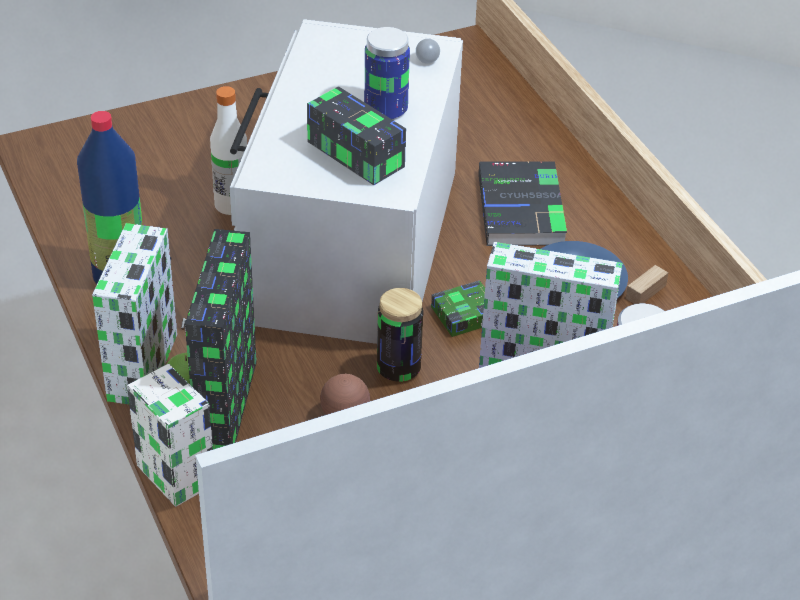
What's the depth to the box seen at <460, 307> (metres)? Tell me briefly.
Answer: The depth of the box seen at <460, 307> is 2.56 meters.
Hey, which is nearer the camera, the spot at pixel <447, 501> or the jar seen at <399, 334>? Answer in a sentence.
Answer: Looking at the spot at pixel <447, 501> and the jar seen at <399, 334>, what sits nearer the lens is the spot at pixel <447, 501>.
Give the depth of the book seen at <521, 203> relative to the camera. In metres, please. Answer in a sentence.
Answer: Measured from the camera, the book seen at <521, 203> is 2.75 meters away.
